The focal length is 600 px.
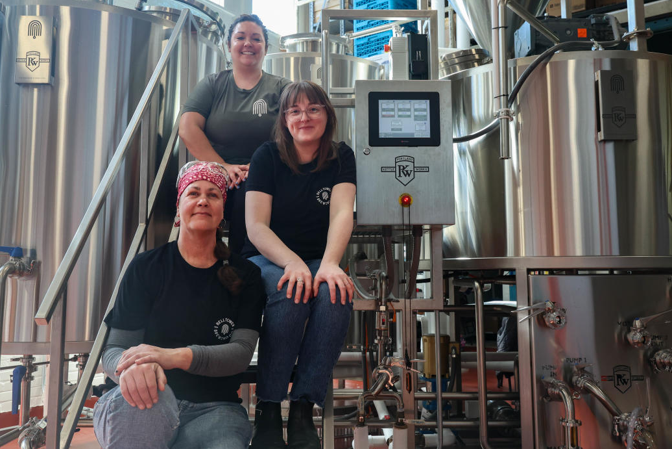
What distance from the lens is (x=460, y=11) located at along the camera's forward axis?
3.76 m

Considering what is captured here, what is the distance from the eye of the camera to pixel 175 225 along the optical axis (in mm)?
2272

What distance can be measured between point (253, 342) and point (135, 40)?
186cm

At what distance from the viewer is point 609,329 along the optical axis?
8.17 feet

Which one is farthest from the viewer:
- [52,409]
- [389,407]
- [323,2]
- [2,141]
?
[323,2]

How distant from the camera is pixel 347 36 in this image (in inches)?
234

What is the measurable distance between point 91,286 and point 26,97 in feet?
3.03

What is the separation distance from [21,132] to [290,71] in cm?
211

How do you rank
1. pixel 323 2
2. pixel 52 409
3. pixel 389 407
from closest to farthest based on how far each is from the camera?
1. pixel 52 409
2. pixel 389 407
3. pixel 323 2

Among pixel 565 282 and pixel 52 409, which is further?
pixel 565 282

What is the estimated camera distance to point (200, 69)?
127 inches

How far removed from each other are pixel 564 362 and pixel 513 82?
1.24 meters

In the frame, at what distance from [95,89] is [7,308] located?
106 cm

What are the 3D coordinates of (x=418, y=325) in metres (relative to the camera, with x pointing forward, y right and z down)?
(5.50, 0.75, 0.92)

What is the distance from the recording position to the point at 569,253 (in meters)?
2.52

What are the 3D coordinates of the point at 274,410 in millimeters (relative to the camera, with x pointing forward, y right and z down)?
(1764, -178, 541)

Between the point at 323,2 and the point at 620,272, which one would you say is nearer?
the point at 620,272

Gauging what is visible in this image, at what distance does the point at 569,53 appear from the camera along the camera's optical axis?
260 centimetres

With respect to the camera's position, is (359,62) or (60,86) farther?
(359,62)

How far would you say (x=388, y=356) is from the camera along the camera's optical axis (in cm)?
219

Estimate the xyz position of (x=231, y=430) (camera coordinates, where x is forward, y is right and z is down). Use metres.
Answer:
(1.61, -0.28, 0.55)

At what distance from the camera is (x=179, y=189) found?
192cm

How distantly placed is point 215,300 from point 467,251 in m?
1.48
